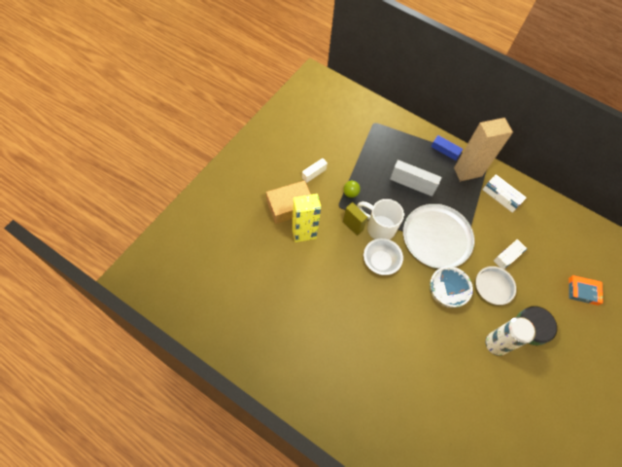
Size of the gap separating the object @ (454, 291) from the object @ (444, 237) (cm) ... 1.0 centimetres
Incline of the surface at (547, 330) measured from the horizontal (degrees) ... 0 deg
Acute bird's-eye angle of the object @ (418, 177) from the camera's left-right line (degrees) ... 24 deg
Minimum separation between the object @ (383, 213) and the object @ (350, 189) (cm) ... 4.0 centimetres
